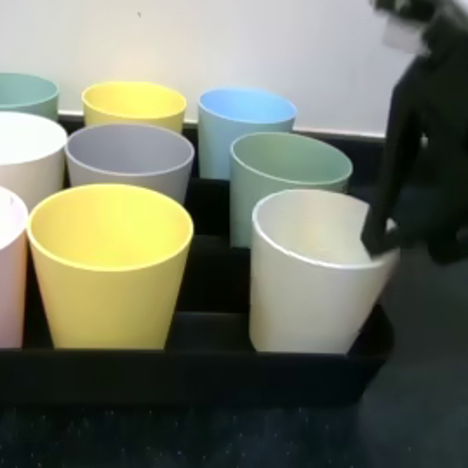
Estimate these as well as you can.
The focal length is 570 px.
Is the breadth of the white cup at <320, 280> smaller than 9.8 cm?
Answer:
Yes.
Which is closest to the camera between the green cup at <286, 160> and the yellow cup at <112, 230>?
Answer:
The yellow cup.
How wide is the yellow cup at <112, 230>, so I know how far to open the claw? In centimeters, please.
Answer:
Approx. 6.2 cm.
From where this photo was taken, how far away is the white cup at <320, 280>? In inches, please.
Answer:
Approx. 9.9 in.
